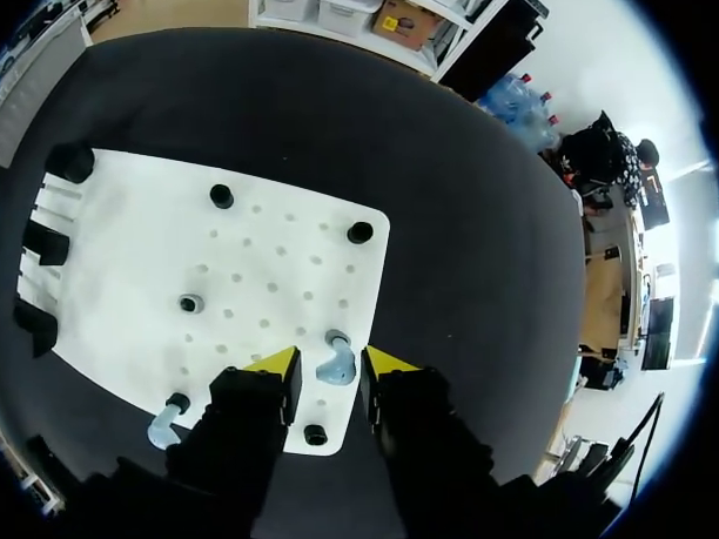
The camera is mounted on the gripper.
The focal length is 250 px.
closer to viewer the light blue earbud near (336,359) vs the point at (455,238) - The light blue earbud near (336,359).
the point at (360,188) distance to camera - 15.6cm.
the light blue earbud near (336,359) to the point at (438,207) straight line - 13.2cm.
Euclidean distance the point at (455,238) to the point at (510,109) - 182.5cm.
